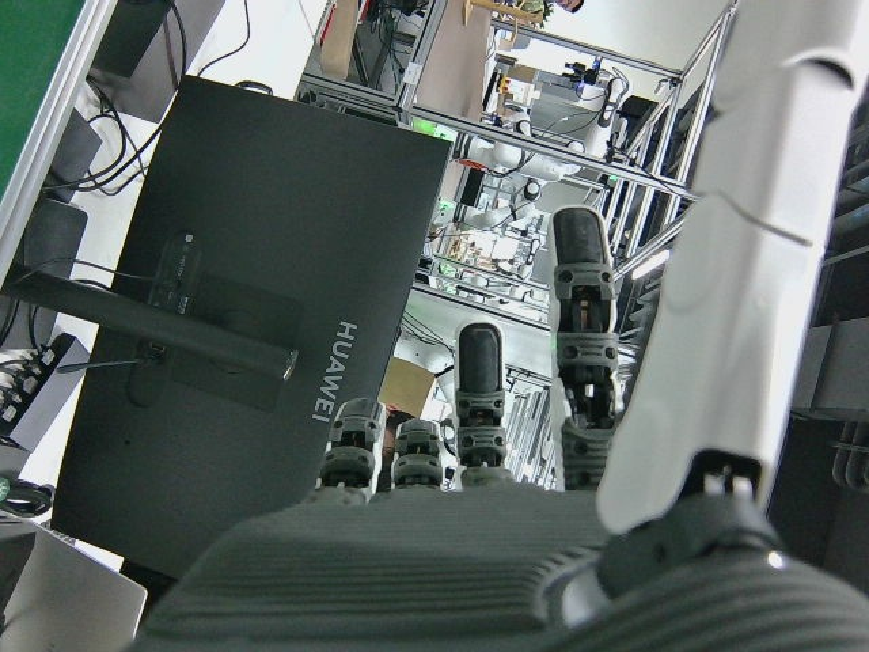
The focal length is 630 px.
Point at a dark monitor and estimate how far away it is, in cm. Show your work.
Pixel: (303, 203)
Opposite edges: (175, 577), (314, 109)
Apparent span = √((314 - 175)² + (577 - 109)²) = 488 px
Real span ≈ 51.7 cm
Depth = focal length × real span / apparent span = 630 × 51.7 / 488 = 66.7 cm
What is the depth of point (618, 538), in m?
0.077
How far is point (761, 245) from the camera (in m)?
0.072
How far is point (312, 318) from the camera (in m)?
0.653
